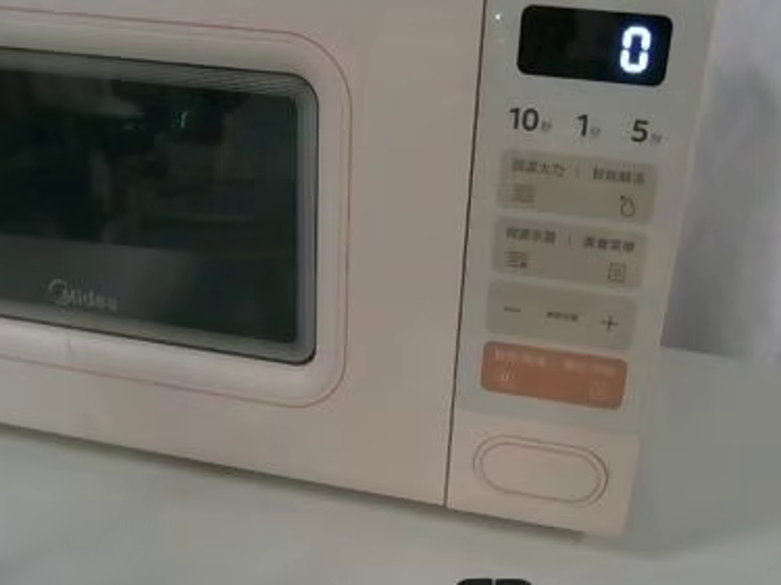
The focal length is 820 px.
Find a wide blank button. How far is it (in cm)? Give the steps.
Pixel: (542, 469)
Opposite edges: (473, 460), (607, 480)
Span in the image = sqrt((607 - 473)^2 + (480 - 460)^2) = 135 px
Real span: about 5.9 cm
Distance from the camera = focal length * real span / span in the image = 820 * 5.9 / 135 = 35.8 cm
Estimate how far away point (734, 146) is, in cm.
61.3
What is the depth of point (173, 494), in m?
0.390
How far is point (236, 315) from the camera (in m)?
0.369
